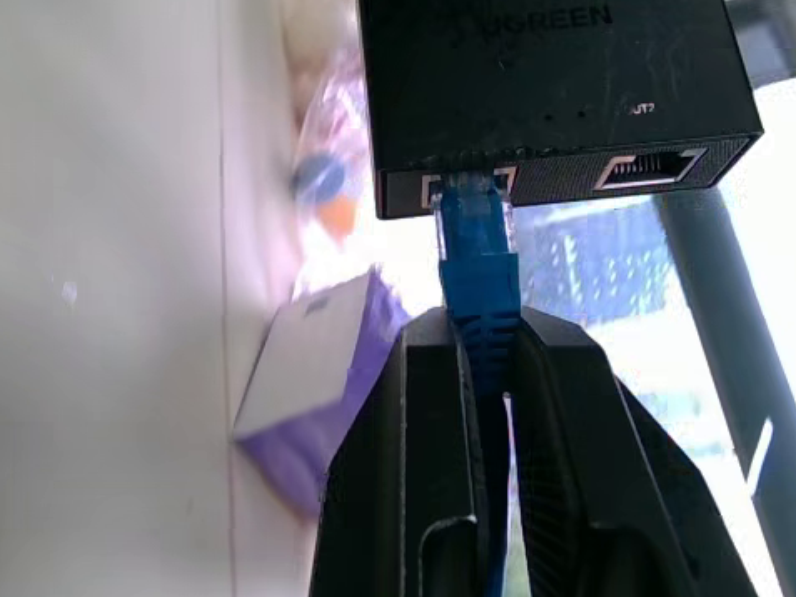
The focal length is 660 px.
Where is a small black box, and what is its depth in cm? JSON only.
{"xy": [549, 47], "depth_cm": 9.7}
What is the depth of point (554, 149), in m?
0.09
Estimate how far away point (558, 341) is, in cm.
8.0
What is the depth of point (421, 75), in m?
0.10
